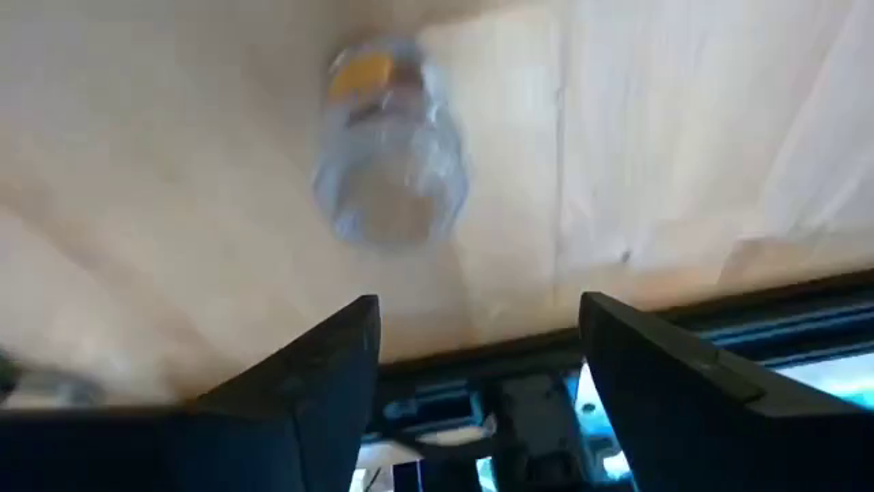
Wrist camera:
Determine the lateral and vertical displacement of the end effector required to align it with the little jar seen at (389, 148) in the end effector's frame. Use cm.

It's 2.2 centimeters left and 3.9 centimeters up in the gripper's frame.

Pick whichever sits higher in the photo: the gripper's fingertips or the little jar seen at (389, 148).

The little jar seen at (389, 148) is higher in the photo.

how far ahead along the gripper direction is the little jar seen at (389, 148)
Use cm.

About 1.8 centimeters along the axis.

